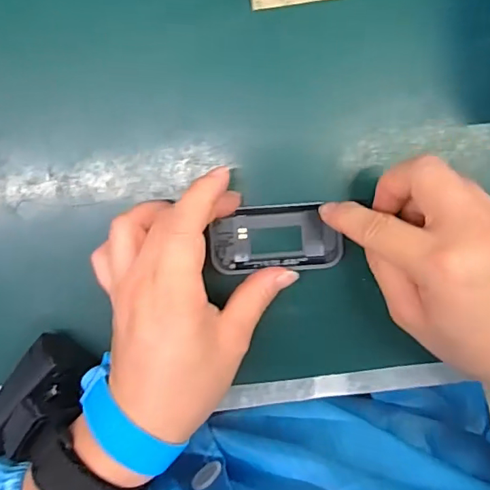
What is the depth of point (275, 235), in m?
0.292
